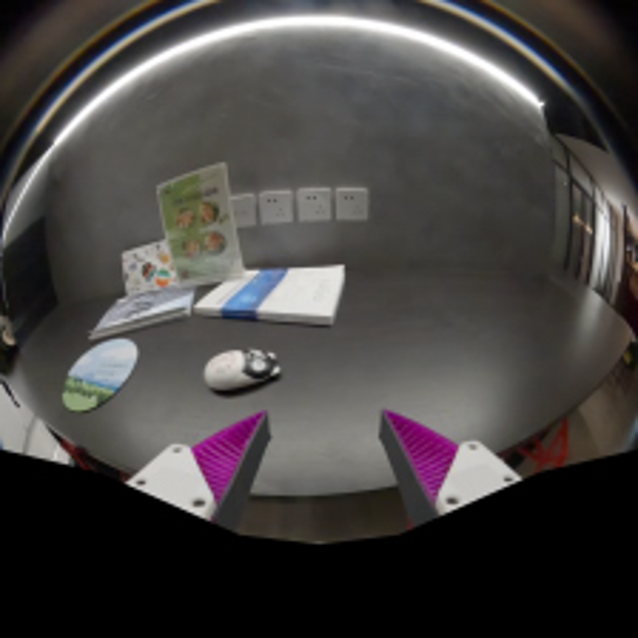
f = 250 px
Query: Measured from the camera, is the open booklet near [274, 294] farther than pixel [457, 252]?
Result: no
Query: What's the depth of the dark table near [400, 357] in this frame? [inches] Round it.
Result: roughly 14 inches
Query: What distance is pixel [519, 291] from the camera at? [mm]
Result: roughly 567 millimetres
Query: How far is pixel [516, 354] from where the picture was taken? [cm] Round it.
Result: roughly 33 centimetres
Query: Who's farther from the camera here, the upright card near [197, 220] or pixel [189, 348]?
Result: the upright card near [197, 220]
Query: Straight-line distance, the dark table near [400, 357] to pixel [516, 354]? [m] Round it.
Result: roughly 0.23 metres
